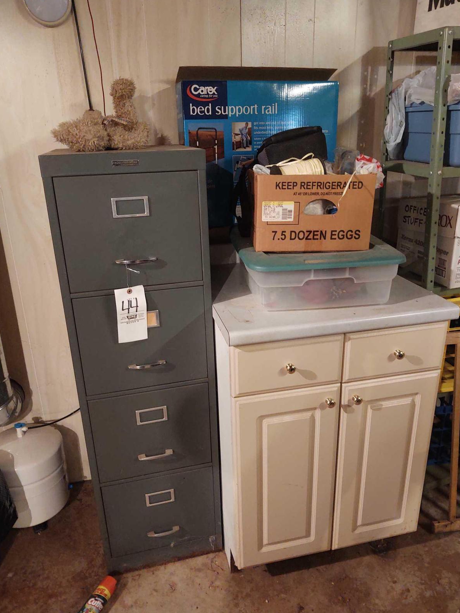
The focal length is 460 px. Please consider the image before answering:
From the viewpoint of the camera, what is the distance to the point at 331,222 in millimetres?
1330

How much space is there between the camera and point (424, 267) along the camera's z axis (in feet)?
5.31

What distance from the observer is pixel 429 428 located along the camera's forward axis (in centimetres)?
151

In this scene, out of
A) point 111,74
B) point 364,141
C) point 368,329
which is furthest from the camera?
point 364,141

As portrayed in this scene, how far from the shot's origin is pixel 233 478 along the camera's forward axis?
55.2 inches

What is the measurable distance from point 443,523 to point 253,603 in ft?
2.50

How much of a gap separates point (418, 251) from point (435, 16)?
2.70ft

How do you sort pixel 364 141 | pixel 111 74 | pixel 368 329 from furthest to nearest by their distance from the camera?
pixel 364 141 > pixel 111 74 > pixel 368 329

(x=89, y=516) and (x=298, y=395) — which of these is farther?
(x=89, y=516)

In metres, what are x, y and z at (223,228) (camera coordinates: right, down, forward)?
(-0.02, -0.29, 1.73)

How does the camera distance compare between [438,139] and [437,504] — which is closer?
[438,139]

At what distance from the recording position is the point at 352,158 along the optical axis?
142 cm

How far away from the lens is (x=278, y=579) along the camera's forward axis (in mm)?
1593

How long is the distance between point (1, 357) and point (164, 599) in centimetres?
101

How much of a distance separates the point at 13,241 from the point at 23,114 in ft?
1.44

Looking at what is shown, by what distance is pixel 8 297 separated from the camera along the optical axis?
5.77 ft

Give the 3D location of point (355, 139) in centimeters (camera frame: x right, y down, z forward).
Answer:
(50, -67, 185)

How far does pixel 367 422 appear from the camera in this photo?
144cm

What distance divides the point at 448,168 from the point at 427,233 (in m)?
0.22

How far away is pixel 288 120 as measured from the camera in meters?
1.68

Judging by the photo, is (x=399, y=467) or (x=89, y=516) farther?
(x=89, y=516)

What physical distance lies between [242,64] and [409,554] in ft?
6.10

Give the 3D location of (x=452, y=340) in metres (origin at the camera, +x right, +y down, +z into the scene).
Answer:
(0.76, 0.11, 1.57)
